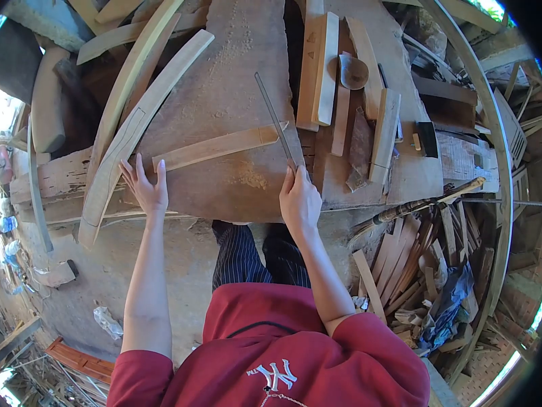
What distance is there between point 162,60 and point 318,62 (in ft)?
1.404

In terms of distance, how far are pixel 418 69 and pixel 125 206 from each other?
1.534 m

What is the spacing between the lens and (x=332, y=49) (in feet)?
1.274

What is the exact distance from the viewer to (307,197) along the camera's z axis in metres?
0.371

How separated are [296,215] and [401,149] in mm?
342

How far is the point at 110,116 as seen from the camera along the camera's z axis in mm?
381

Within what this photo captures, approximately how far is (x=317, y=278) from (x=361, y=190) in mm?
224

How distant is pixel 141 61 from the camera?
385 millimetres

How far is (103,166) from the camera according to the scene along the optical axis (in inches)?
15.36

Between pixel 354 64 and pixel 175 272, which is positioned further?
pixel 175 272

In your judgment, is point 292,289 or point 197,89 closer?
point 197,89

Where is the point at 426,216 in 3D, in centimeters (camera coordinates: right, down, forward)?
(139.5, 10.1, 147.8)

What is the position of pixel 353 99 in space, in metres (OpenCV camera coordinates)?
(0.199, -0.242, 0.418)

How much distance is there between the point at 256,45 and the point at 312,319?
0.651 meters

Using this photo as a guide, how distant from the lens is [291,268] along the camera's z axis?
598mm

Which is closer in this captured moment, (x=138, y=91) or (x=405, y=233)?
(x=138, y=91)

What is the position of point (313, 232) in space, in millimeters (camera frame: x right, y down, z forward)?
(79, 52, 377)

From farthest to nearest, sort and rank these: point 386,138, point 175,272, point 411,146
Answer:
point 175,272 → point 411,146 → point 386,138

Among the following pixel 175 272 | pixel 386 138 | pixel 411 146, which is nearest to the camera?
pixel 386 138

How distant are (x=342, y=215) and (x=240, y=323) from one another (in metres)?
1.113

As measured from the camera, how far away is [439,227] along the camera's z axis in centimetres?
144.1

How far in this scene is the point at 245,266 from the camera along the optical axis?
1.861 feet

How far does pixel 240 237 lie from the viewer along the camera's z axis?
728 millimetres
